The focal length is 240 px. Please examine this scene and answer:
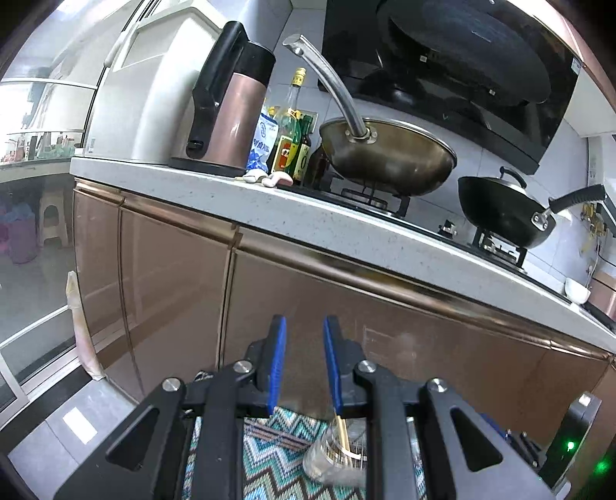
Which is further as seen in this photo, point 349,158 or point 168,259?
point 349,158

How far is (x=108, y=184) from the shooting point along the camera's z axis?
320 mm

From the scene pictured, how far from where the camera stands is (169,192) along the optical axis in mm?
283

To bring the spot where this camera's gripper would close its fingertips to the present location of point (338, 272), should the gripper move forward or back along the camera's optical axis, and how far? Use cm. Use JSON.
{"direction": "forward", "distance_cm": 13.8}

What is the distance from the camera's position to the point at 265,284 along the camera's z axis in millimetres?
294

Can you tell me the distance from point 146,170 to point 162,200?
5.9 cm

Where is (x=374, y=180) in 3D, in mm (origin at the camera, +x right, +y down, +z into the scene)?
(149, -168, 471)

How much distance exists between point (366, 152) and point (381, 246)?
248mm

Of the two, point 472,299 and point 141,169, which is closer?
point 472,299

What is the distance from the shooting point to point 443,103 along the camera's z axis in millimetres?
550

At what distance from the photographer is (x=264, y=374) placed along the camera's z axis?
0.075 metres

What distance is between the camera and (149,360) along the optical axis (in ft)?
1.383

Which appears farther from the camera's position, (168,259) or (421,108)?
(421,108)

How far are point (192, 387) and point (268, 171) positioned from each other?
0.572m

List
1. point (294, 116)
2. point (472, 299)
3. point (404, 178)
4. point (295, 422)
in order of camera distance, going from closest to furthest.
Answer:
point (472, 299) < point (295, 422) < point (404, 178) < point (294, 116)

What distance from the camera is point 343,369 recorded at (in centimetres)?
7.6

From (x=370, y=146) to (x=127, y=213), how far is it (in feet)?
1.486

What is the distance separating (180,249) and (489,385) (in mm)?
551

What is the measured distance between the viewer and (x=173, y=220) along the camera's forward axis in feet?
0.989

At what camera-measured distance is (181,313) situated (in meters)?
0.347

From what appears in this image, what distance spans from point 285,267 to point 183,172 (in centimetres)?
19.0

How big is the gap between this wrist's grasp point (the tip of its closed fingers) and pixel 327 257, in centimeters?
14.3

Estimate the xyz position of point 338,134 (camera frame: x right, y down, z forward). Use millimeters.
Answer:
(64, -243, 409)

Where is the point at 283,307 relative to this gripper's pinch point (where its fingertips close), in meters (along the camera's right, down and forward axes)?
(-0.027, 0.027, 0.167)

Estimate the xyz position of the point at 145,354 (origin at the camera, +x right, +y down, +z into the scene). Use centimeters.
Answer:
(-36.6, 21.8, 41.9)

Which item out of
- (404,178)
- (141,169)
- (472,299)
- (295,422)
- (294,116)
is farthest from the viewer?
(294,116)

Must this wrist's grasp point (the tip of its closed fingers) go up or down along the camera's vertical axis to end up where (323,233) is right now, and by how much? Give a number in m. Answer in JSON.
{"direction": "up", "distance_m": 0.063}
